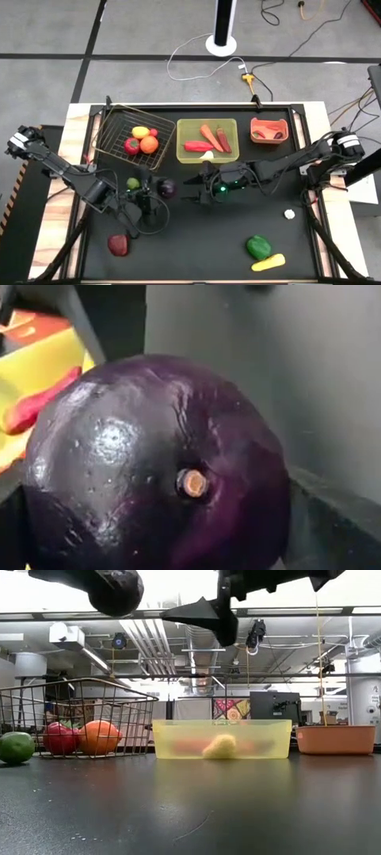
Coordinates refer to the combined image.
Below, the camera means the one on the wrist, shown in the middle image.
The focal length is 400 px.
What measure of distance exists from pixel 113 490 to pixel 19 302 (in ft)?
0.522

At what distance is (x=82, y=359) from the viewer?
17.72 inches

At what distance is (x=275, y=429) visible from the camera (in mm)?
337

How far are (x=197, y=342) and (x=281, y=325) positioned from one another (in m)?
0.085

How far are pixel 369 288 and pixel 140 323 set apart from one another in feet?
0.856

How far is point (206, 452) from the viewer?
0.282 ft

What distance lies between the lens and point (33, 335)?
511mm

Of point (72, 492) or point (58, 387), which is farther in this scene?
point (58, 387)

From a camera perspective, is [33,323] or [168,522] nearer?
[168,522]

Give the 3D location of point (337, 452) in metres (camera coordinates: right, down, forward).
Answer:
(0.104, 0.017, 0.309)

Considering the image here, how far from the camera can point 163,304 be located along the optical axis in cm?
47.4

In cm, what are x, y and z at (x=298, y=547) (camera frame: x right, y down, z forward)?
(2.3, 2.7, 9.5)

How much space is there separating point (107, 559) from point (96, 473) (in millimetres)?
18

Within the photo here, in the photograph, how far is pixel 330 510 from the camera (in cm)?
8.3

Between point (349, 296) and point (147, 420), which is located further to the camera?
point (349, 296)

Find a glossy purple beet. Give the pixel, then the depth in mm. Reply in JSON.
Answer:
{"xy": [157, 489], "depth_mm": 81}

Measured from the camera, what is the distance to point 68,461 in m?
0.083

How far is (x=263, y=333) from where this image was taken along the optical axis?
38.9 cm
